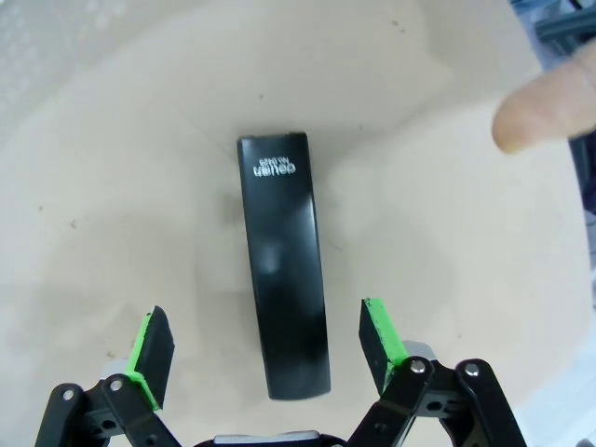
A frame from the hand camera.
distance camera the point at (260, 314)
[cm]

~12.7 cm.

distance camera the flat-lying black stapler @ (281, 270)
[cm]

~12.6 cm.

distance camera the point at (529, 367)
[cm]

~21.6 cm.

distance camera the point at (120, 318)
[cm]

~17.2 cm.

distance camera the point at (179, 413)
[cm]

~18.9 cm.

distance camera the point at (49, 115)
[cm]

~14.4 cm.

